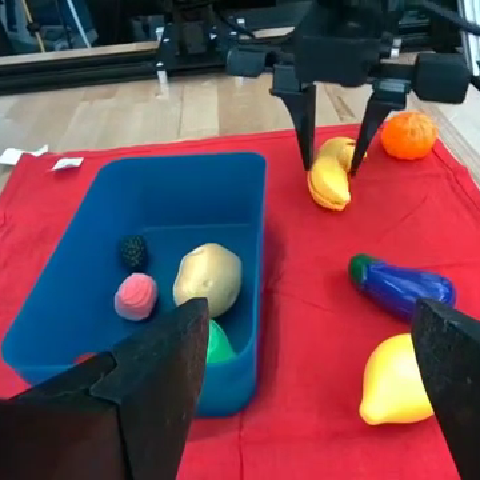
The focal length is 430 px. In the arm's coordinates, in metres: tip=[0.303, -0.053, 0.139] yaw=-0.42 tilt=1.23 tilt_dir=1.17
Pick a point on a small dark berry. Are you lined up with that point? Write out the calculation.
Small dark berry: at (134, 250)
Spot straight below the gripper: below the image
Gap right in the image ≈ -0.126 m
Gap up in the image ≈ 0.178 m
Image right, in the arm's axes = (cos(yaw), sin(yaw)) = (cos(-0.42), sin(-0.42)) = (0.913, -0.408)
Image up, in the arm's axes = (-sin(yaw), cos(yaw)) = (0.408, 0.913)
Move = gap right × image right + gap up × image up = -0.126 × (0.913, -0.408) + 0.178 × (0.408, 0.913) = (-0.042, 0.214) m
Target = tip + move = (0.303, -0.053) + (-0.042, 0.214) = (0.261, 0.161) m
Distance to move = √((-0.042)² + 0.214²) = 0.218 m
Lined up (within 0.02 m)? 0.218 ≥ 0.02, so no
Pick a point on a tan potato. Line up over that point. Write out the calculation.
Tan potato: at (207, 275)
Spot straight below the gripper: below the image
Gap right in the image ≈ -0.060 m
Gap up in the image ≈ 0.130 m
Image right, in the arm's axes = (cos(yaw), sin(yaw)) = (cos(-0.42), sin(-0.42)) = (0.913, -0.408)
Image up, in the arm's axes = (-sin(yaw), cos(yaw)) = (0.408, 0.913)
Move = gap right × image right + gap up × image up = -0.060 × (0.913, -0.408) + 0.130 × (0.408, 0.913) = (-0.002, 0.143) m
Target = tip + move = (0.303, -0.053) + (-0.002, 0.143) = (0.301, 0.090) m
Distance to move = √((-0.002)² + 0.143²) = 0.143 m
Lined up before moving (within 0.02 m)? 0.143 ≥ 0.02, so no
